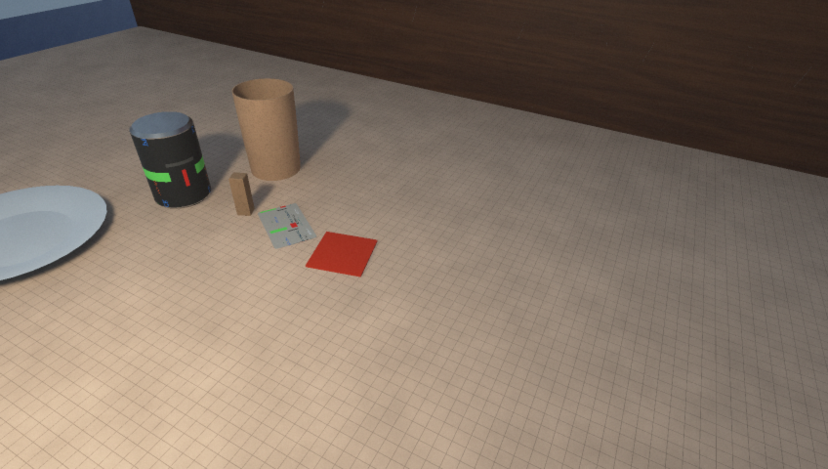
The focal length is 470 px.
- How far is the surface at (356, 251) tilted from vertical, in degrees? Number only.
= 90
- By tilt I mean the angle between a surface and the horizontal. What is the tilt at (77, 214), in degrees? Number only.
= 22
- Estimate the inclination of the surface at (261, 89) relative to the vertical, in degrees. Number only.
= 1
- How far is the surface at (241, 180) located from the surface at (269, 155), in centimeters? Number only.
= 9.1
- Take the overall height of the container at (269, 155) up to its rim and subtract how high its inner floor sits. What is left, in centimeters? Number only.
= 11.9
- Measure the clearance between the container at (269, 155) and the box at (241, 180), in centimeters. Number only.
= 7.2
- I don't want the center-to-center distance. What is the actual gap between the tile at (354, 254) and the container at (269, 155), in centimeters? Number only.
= 15.2
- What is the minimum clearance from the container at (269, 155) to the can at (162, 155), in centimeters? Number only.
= 6.0
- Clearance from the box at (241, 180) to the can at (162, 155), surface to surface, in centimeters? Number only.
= 5.6
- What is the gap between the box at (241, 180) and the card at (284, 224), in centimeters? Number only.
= 0.7
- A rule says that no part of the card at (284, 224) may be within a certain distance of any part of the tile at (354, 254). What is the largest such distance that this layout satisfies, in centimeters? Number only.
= 0.9
